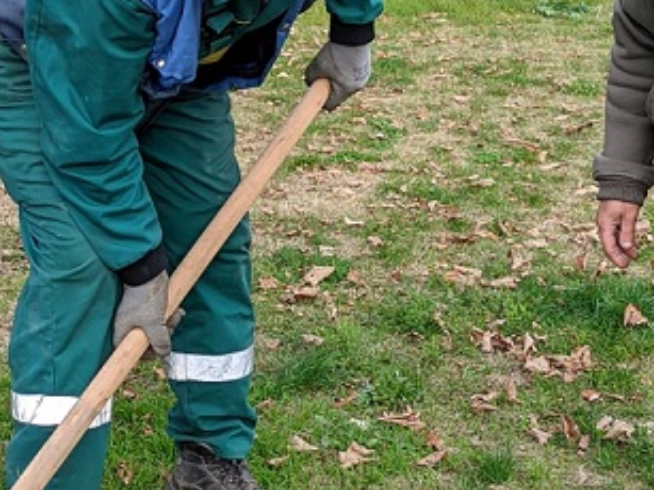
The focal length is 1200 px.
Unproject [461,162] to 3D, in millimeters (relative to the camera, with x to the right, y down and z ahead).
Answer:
(686, -419, 6074)

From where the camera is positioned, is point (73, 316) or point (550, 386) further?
point (550, 386)

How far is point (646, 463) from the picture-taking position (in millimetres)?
3566

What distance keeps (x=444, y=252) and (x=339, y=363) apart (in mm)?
1092

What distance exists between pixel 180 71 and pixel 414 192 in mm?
3268

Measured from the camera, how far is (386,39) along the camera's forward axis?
27.9ft

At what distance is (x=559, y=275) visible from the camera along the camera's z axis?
4763 millimetres

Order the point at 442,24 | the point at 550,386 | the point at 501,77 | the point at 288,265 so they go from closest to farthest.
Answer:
1. the point at 550,386
2. the point at 288,265
3. the point at 501,77
4. the point at 442,24

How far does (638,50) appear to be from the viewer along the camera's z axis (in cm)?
250

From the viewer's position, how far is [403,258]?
16.3ft

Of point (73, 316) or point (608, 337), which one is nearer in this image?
point (73, 316)

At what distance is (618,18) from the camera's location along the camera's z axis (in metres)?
2.51

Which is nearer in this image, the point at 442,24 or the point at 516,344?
the point at 516,344

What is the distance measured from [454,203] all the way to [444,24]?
3.74 metres

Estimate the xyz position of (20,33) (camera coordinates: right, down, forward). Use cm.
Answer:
(-66, -46, 266)

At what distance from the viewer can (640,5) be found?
2405 millimetres

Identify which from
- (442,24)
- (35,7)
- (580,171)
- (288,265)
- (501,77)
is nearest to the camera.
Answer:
(35,7)

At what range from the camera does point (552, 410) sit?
12.7 feet

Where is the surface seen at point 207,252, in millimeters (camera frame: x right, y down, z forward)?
(-270, 15, 2812)

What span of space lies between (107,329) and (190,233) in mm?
406

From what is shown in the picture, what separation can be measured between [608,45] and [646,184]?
588cm

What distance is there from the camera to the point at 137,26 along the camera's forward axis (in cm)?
237

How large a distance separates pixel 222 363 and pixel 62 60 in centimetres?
108
